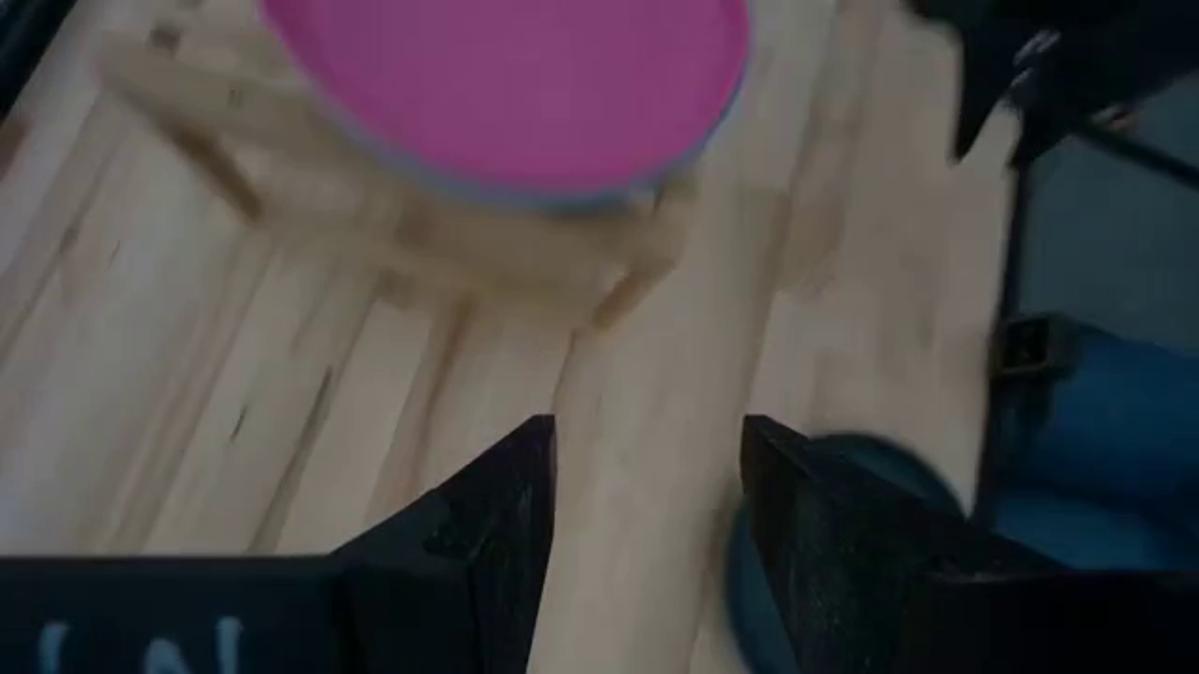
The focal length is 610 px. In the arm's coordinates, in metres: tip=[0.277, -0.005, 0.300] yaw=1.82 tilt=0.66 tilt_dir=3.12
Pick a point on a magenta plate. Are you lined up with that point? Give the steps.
Magenta plate: pixel (506, 85)
Where the gripper would land if lowered straight down: (527, 503)
Offset right in the picture ≈ -0.031 m
Offset up in the picture ≈ 0.151 m
Picture right, in the arm's axes = (cos(yaw), sin(yaw)) = (cos(1.82), sin(1.82)) = (-0.247, 0.969)
Picture up, in the arm's axes = (-sin(yaw), cos(yaw)) = (-0.969, -0.247)
Move = offset right × picture right + offset up × picture up = -0.031 × (-0.247, 0.969) + 0.151 × (-0.969, -0.247) = (-0.139, -0.067) m
Goal = tip + move = (0.277, -0.005) + (-0.139, -0.067) = (0.138, -0.072) m
Length of the move = √((-0.139)² + (-0.067)²) = 0.154 m
Lined up (within 0.02 m)? 0.154 ≥ 0.02, so no
